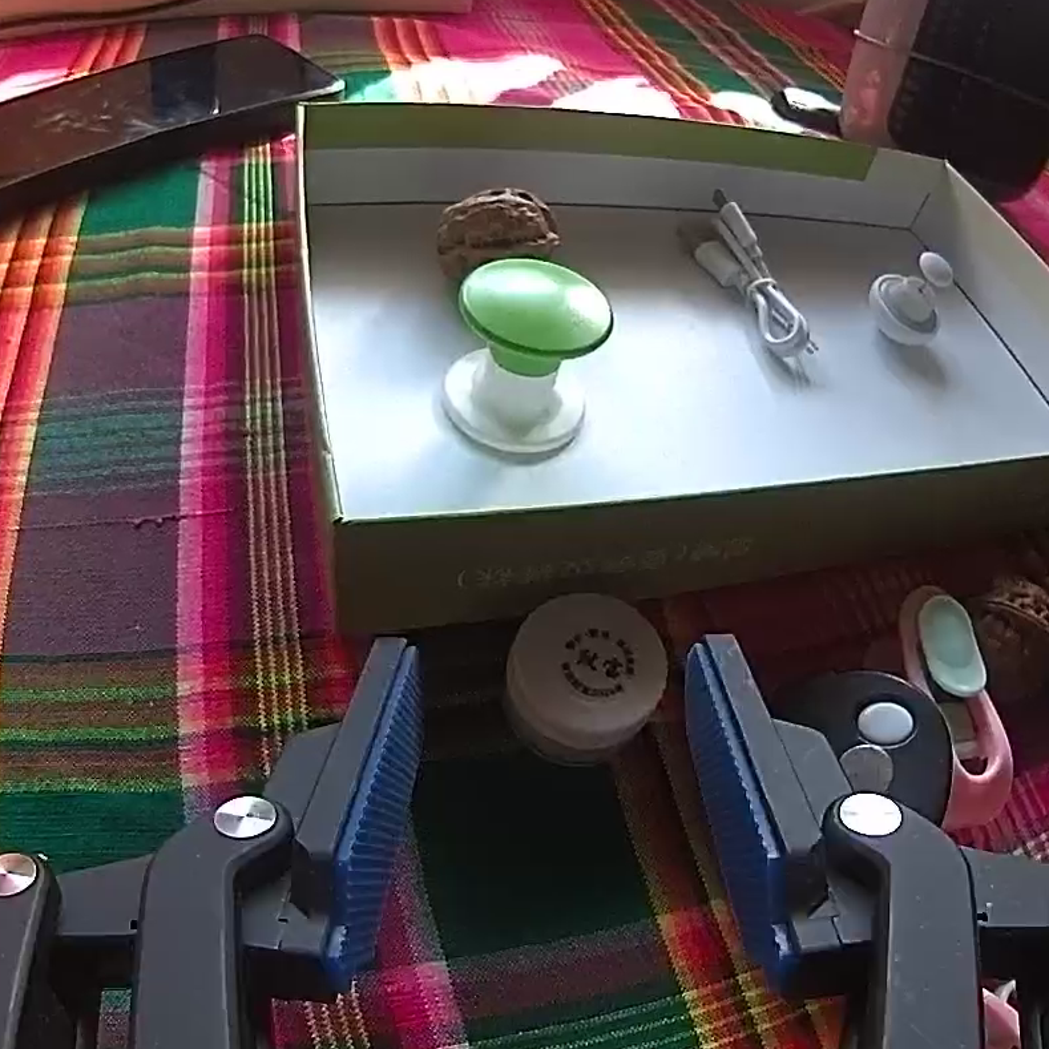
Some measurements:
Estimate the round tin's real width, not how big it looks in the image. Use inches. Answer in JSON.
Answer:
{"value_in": 1.0}
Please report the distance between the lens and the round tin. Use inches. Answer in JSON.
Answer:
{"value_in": 5.2}
